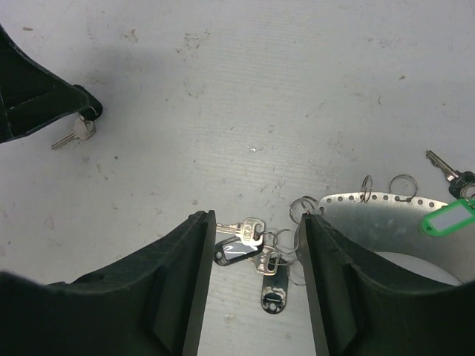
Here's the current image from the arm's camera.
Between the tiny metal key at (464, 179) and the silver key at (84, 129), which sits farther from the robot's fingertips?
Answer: silver key
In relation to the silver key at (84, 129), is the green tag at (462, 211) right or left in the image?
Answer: right
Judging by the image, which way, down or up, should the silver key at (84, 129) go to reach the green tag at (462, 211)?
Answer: down
